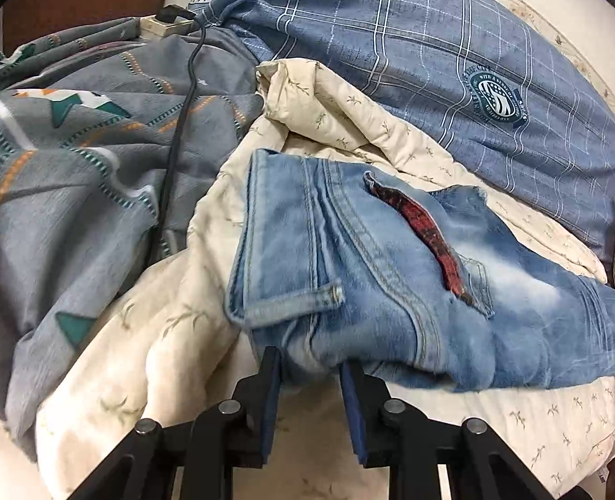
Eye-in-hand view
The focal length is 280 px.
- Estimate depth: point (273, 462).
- Roughly 108 millimeters from the viewpoint.
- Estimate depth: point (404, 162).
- Roughly 383 millimeters from the viewpoint.
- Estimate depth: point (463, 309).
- Roughly 151 millimeters from the viewpoint.
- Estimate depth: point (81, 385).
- Roughly 81 millimeters from the viewpoint.
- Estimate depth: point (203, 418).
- Roughly 65 millimeters from the viewpoint.
